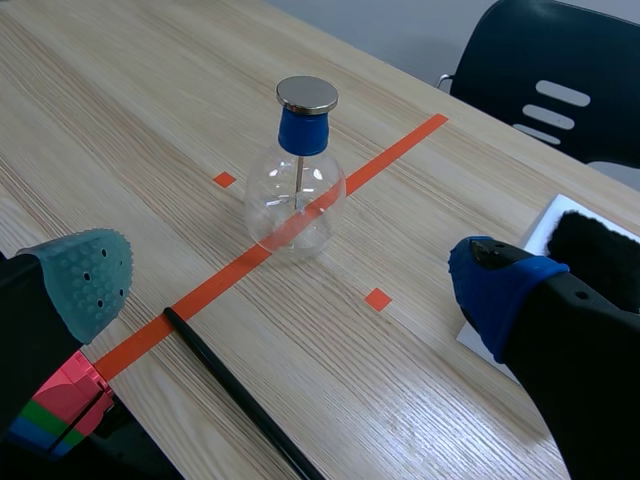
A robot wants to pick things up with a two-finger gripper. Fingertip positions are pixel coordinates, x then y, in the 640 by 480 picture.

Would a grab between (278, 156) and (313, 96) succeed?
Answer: Yes

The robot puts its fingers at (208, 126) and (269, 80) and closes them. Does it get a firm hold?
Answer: No

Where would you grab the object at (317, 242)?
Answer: [[264, 122], [334, 146]]

